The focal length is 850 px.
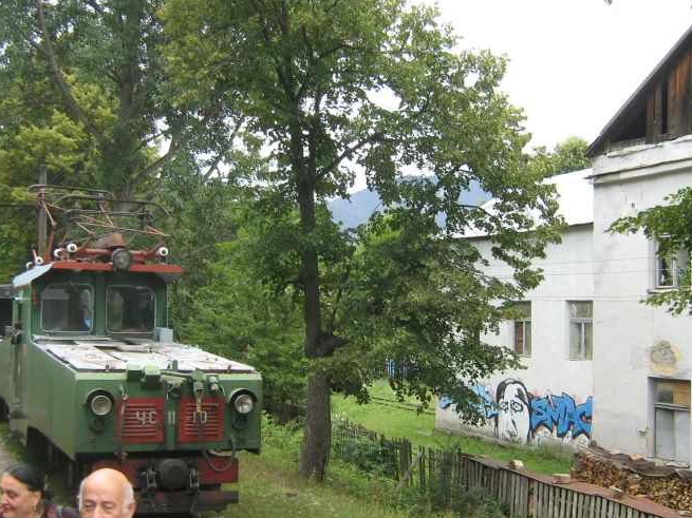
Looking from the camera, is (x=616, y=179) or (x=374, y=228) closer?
(x=374, y=228)

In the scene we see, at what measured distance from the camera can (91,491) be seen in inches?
137

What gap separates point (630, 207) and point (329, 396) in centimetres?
870

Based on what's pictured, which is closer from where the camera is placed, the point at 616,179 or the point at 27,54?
the point at 616,179

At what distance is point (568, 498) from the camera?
13.6 m

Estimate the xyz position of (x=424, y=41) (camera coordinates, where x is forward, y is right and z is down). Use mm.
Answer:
(15511, 1426, -3964)

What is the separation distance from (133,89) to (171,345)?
18088 millimetres

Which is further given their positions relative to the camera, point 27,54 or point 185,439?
point 27,54

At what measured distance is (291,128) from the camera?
1602cm

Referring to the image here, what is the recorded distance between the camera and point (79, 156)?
109 feet

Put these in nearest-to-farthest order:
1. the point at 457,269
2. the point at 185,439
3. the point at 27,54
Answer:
the point at 185,439
the point at 457,269
the point at 27,54

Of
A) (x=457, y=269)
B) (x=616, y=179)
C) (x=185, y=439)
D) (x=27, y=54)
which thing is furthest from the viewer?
(x=27, y=54)

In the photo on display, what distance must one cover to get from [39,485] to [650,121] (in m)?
18.1

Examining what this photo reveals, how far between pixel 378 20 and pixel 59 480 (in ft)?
30.6

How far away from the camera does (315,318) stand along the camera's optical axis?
55.3 ft

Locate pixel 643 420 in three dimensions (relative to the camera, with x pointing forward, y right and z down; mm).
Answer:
(19692, 6987, 3791)

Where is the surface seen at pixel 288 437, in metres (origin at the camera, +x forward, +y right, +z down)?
(20.80, -1.41, 4.41)

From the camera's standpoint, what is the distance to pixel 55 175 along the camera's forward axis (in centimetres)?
3455

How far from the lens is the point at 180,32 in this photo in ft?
55.6

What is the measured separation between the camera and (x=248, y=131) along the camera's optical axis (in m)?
16.5

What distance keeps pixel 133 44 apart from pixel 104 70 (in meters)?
1.36

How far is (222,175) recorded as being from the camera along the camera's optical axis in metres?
26.6

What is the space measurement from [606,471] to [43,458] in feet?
36.4
